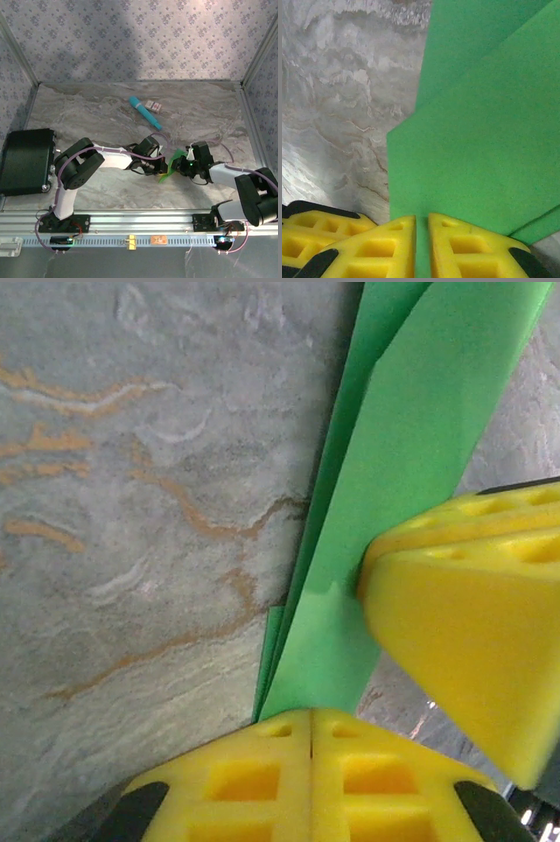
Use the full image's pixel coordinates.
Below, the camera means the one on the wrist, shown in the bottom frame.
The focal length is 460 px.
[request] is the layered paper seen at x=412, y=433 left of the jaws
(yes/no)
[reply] No
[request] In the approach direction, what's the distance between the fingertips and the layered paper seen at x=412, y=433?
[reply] 27 mm
